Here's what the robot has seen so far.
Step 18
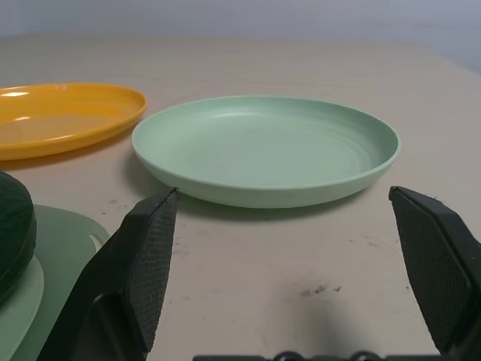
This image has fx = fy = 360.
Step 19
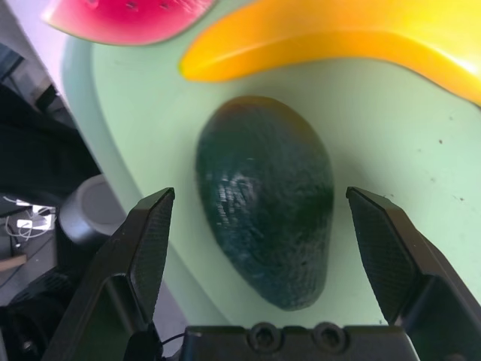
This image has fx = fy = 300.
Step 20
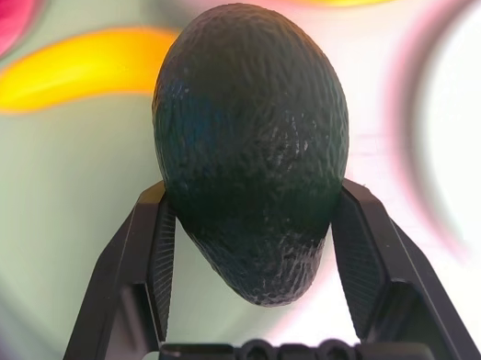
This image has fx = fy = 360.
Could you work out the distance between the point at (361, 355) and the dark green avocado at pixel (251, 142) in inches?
2.0 inches.
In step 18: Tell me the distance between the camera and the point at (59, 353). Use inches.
2.6 inches.
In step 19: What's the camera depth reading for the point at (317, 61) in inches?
5.8 inches.
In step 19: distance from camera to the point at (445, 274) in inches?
3.0 inches.
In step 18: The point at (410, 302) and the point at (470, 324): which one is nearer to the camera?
The point at (470, 324).
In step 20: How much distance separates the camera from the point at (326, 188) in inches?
4.2 inches.
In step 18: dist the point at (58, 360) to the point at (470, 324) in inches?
3.4 inches.
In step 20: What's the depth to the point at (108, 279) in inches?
3.3 inches.
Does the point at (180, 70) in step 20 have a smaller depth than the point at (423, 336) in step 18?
Yes.
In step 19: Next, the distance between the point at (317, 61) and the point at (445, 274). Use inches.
4.4 inches.
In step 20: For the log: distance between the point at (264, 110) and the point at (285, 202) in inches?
1.1 inches.
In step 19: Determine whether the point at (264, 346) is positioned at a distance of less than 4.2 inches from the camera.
Yes.
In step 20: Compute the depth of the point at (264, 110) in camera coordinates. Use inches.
3.6 inches.
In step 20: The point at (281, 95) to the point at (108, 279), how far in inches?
2.4 inches.
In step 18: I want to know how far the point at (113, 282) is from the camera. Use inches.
3.2 inches.
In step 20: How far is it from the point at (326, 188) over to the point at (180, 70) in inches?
2.1 inches.
